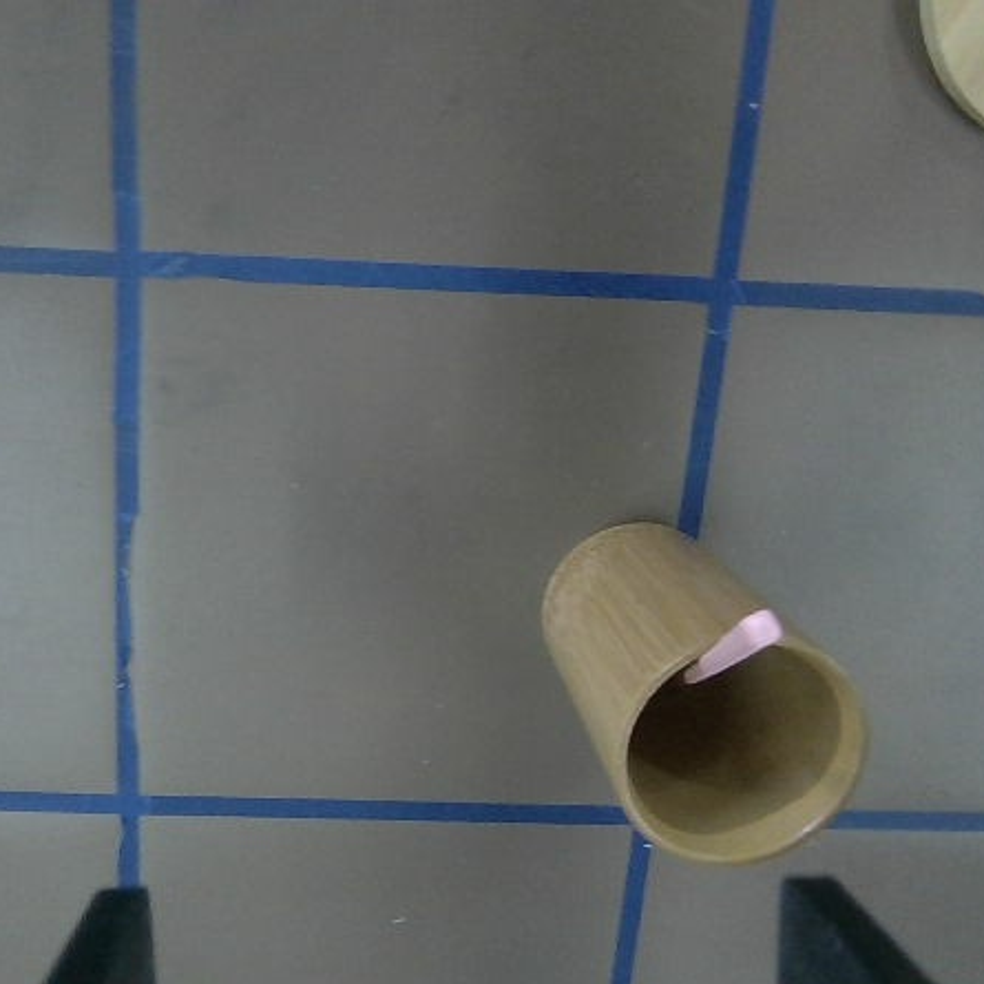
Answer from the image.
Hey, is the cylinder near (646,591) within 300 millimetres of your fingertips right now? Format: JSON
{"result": true}

